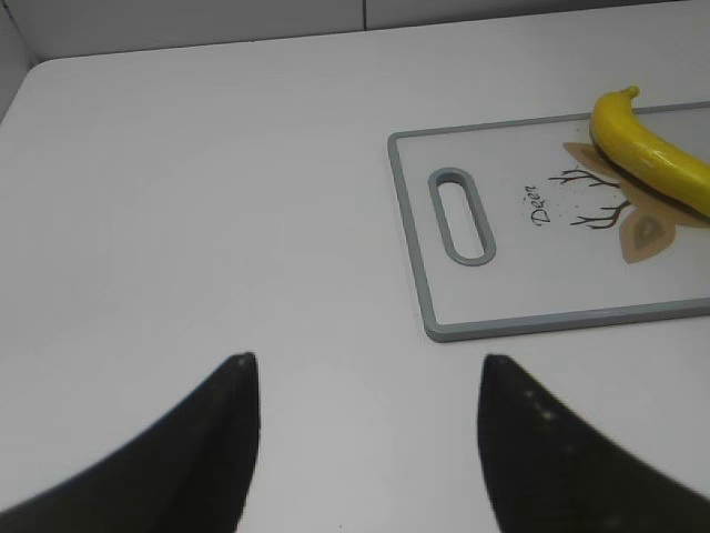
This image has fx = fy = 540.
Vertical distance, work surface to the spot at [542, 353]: 0.0 centimetres
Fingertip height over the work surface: 22.7 centimetres
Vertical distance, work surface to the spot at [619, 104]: 4.1 centimetres
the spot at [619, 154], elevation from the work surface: 3.0 centimetres
